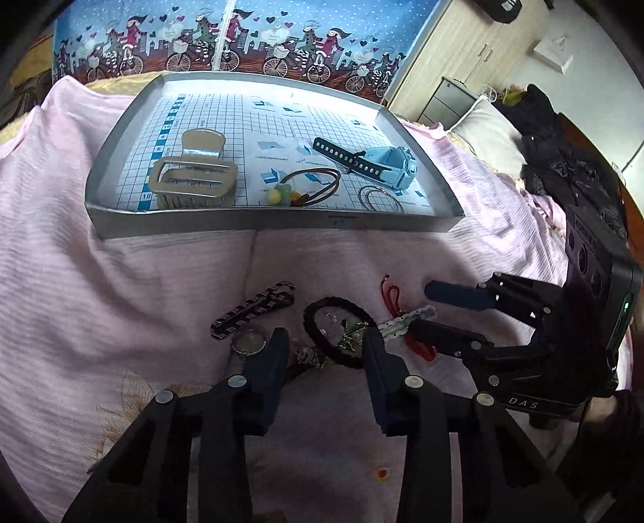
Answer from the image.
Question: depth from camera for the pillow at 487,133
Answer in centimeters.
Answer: 64

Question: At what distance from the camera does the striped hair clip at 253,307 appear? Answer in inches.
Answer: 6

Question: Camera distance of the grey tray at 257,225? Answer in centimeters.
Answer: 16

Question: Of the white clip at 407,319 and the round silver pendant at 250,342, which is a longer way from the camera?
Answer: white clip

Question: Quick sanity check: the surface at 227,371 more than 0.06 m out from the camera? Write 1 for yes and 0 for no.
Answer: 1

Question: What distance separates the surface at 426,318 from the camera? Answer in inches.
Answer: 7

